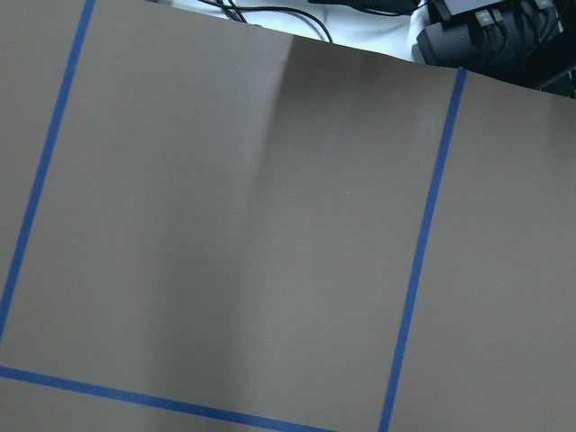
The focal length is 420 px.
(1) In this picture, how far from the camera is pixel <278, 364>, in m? Return JSON.
Solution: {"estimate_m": 0.426}
(2) From the camera, how far is pixel <302, 214>, in m? Return JSON.
Solution: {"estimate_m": 0.434}
(3) Estimate how far from the lens pixel <418, 378> is. (in m) Return JSON.
Solution: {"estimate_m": 0.433}
(4) What's the as-the-crow-flies distance from pixel <196, 371> to pixel <203, 168>, in m? Return JSON.
Solution: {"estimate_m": 0.207}
(5) Length of the straight line joining pixel <551, 376> and pixel <418, 378>, in m? Return JSON.
Solution: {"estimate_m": 0.145}
